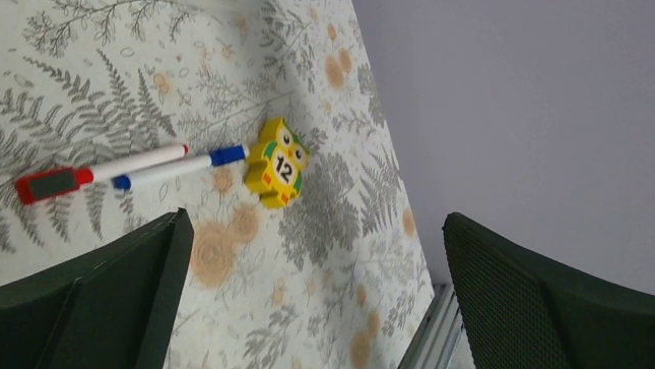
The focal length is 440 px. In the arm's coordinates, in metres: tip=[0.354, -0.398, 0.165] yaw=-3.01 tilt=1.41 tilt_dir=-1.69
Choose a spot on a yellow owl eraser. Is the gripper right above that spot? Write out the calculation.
Yellow owl eraser: at (278, 158)
Spot straight below the gripper: (72, 260)
Error right in the image ≈ 0.137 m
Error up in the image ≈ 0.103 m
Image right, in the arm's axes = (cos(yaw), sin(yaw)) = (cos(-3.01), sin(-3.01)) = (-0.991, -0.131)
Image up, in the arm's axes = (-sin(yaw), cos(yaw)) = (0.131, -0.991)
Move = error right × image right + error up × image up = 0.137 × (-0.991, -0.131) + 0.103 × (0.131, -0.991) = (-0.122, -0.120) m
Target = tip + move = (0.354, -0.398) + (-0.122, -0.120) = (0.232, -0.518) m
Distance to move = √((-0.122)² + (-0.120)²) = 0.171 m
Lined up (within 0.02 m)? 0.171 ≥ 0.02, so no
